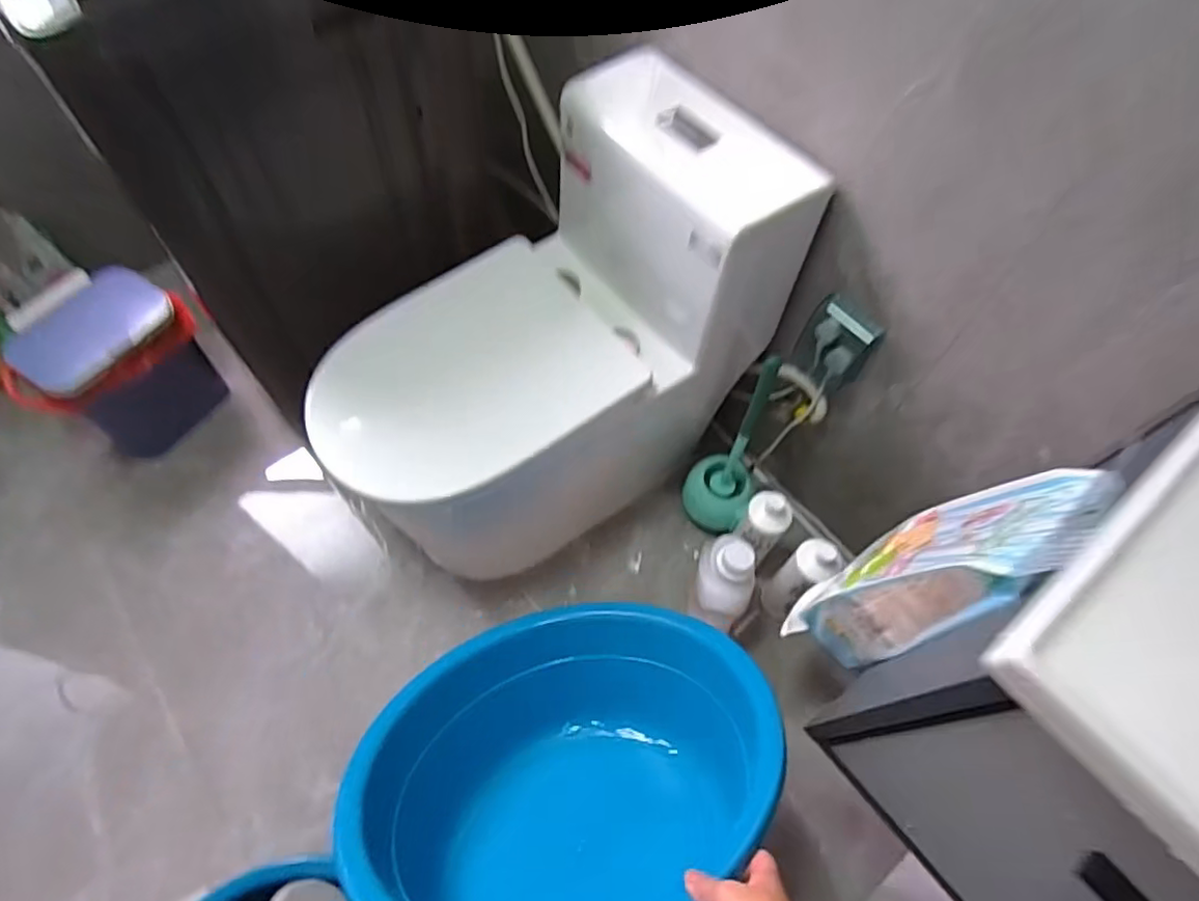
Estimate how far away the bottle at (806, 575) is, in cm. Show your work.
Edge pixels: (762, 606), (835, 545)
Actual span: about 16.2 cm
Span in pixels = sqrt((835 - 762)^2 + (606 - 545)^2) = 95 px
Focal length: about 640 px
Depth = focal length * actual span / span in pixels = 640 * 16.2 / 95 = 109.1 cm
